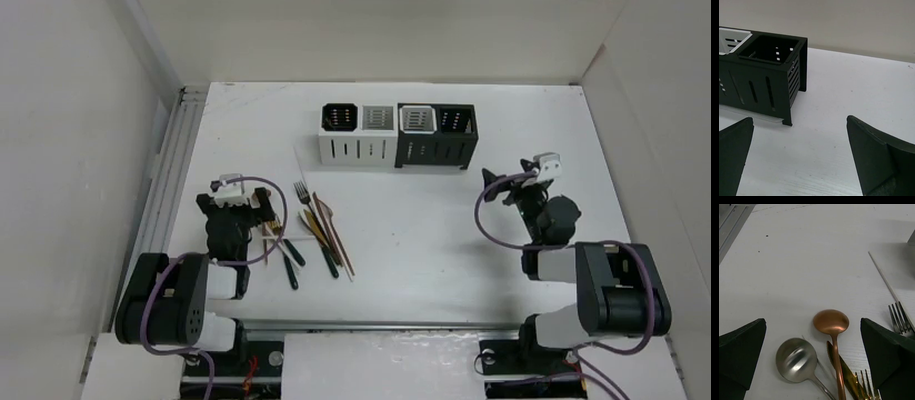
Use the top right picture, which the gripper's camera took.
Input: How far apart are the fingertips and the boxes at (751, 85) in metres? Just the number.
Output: 0.140
